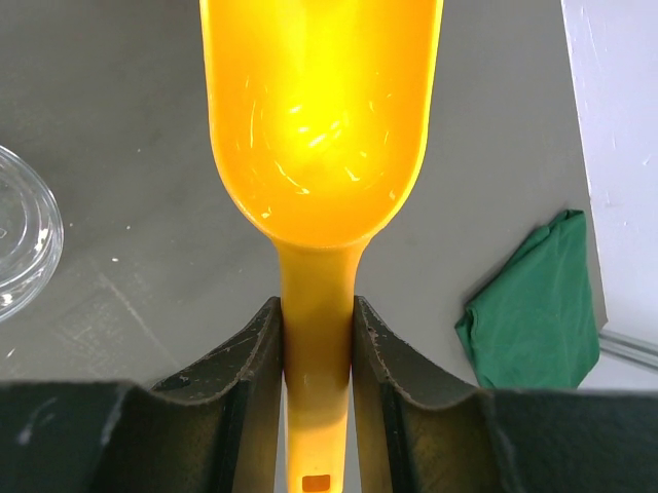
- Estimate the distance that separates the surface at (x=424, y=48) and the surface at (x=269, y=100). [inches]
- ~1.7 in.
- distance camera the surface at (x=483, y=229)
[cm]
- ~42.5 cm.
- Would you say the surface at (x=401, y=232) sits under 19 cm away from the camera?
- No.
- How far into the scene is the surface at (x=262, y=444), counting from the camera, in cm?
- ~7.9 cm.
